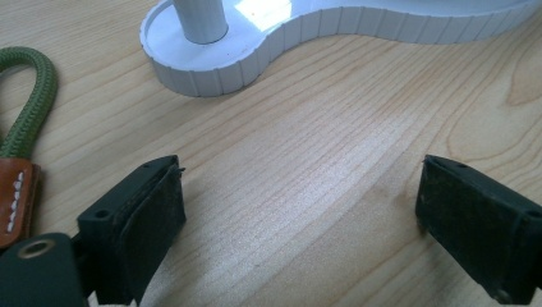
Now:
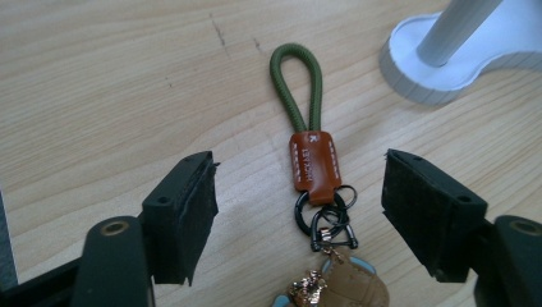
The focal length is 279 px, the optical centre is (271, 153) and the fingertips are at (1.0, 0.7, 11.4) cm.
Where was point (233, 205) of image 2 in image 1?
out of view
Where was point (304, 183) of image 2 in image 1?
out of view
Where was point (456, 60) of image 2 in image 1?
[237, 32]
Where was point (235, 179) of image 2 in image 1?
out of view
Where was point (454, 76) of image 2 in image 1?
[235, 49]
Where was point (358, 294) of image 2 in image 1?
out of view
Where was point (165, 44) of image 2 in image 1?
out of view
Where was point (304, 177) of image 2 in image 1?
out of view
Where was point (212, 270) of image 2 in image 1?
out of view
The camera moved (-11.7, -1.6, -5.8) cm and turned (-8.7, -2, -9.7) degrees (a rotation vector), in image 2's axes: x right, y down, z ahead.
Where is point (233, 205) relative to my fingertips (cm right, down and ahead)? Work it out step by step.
Same point in image 1: out of view, so can't triangulate
Depth by eye ≈ 15.2 cm
Right of the camera = (x − centre x) × depth / focal length = (233 − 271) × 15.2 / 279 = -2.1 cm
Down from the camera = (y − centre y) × depth / focal length = (205 − 153) × 15.2 / 279 = 2.8 cm
From the fingertips = (right, down, depth) − fingertips = (-2.1, 2.8, 15.2) − (1.0, 0.7, 11.4) = (-3.1, 2.1, 3.8) cm
Between the fingers? no
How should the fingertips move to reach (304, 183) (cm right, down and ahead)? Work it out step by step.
Same point in image 1: out of view, so can't triangulate
Depth by eye ≈ 14.9 cm
Right of the camera = (x − centre x) × depth / focal length = (304 − 271) × 14.9 / 279 = 1.8 cm
Down from the camera = (y − centre y) × depth / focal length = (183 − 153) × 14.9 / 279 = 1.6 cm
From the fingertips = (right, down, depth) − fingertips = (1.8, 1.6, 14.9) − (1.0, 0.7, 11.4) = (0.8, 0.9, 3.5) cm
Between the fingers? no
